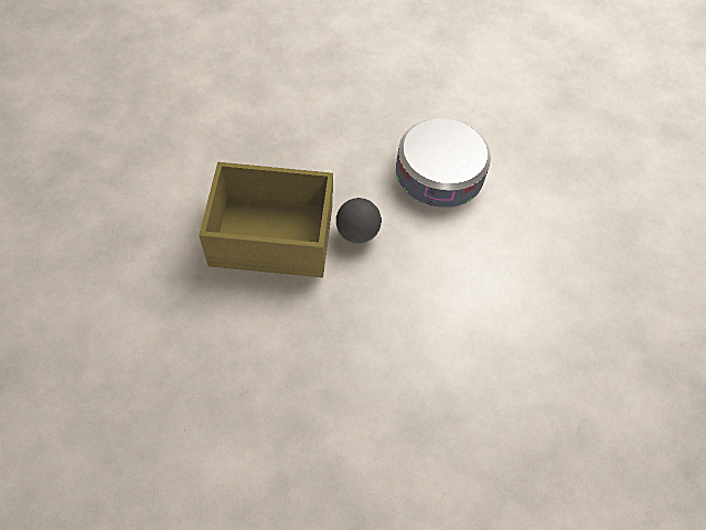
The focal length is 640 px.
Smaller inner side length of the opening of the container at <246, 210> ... 7 cm
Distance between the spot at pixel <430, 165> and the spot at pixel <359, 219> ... 9 cm
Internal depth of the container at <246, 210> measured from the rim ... 4 cm
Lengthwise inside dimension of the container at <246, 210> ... 9 cm
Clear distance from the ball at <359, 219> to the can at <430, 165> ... 4 cm
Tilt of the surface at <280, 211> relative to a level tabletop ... 0°
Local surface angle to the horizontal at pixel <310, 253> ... 90°
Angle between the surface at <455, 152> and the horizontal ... 0°
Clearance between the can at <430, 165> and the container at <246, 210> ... 7 cm
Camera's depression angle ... 59°
